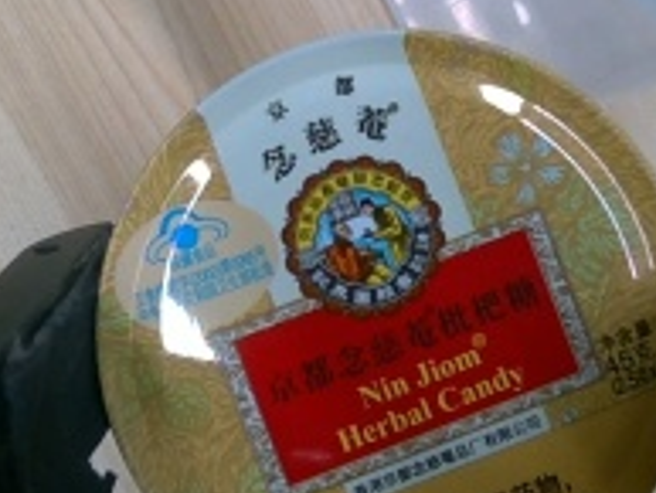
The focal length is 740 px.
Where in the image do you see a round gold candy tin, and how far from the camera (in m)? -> (395, 328), 0.07 m
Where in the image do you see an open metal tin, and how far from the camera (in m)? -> open metal tin not found
